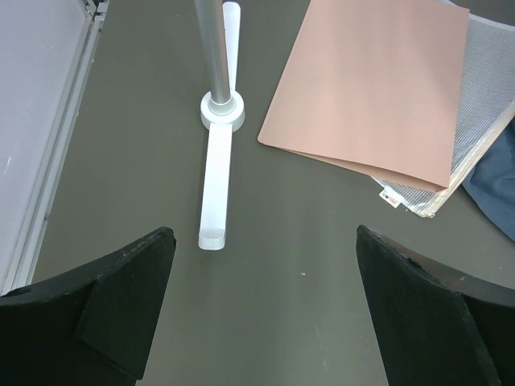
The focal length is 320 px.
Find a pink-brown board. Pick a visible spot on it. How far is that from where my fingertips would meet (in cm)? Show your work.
Where the fingertips would meet: pixel (263, 234), depth ≈ 14.9 cm
Pink-brown board: pixel (365, 100), depth ≈ 41.9 cm
Forward = object depth - fingertip depth = 41.9 - 14.9 = 27.0 cm
Right of the fingertips ≈ 13.8 cm
Down from the fingertips ≈ -14.3 cm
Total distance = sqrt(forward^2 + right^2 + down^2) = sqrt(27.0^2 + 13.8^2 + (-14.3)^2) = 33.5 cm
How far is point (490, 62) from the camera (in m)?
0.443
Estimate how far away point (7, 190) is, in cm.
41.1
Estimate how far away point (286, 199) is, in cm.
39.1
